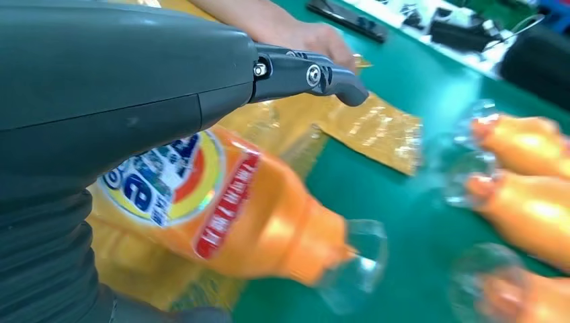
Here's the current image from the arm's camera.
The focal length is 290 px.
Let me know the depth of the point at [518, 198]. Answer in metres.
0.272 metres
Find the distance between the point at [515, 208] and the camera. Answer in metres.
0.272 metres
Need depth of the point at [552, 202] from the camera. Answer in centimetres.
26.2 centimetres
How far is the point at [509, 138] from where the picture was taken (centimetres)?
35.3 centimetres
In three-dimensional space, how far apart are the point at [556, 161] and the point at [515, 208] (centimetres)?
11.8 centimetres
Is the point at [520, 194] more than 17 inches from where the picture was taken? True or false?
false
